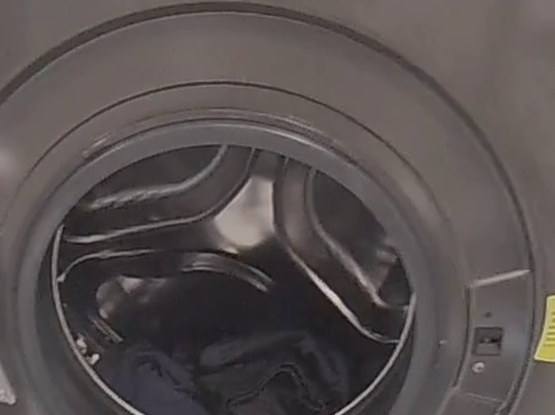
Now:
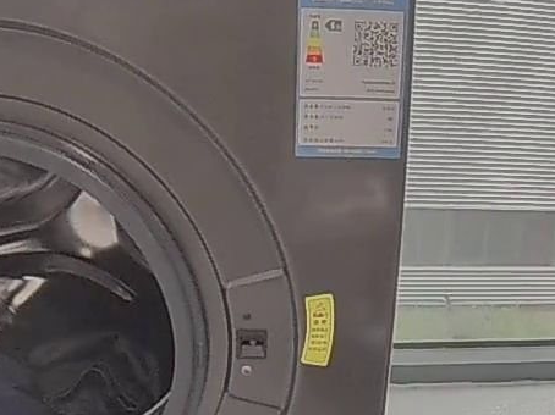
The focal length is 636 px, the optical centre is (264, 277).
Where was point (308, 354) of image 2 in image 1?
[541, 351]
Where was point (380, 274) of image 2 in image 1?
out of view
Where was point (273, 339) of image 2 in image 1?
[509, 337]
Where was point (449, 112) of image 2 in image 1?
hidden
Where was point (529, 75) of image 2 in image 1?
out of view
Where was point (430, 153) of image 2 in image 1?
hidden
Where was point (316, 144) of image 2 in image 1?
out of view
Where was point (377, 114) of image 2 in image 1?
out of view
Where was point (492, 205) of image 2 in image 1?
out of view
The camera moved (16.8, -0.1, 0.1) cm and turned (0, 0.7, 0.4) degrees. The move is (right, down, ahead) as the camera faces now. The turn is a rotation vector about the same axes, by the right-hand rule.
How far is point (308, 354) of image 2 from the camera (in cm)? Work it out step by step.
Same point in image 1: (541, 351)
Lens distortion: too large to triangulate
Depth ≈ 44.5 cm
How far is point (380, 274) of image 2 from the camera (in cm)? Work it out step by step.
Same point in image 1: out of view, so can't triangulate
Depth ≈ 42.4 cm
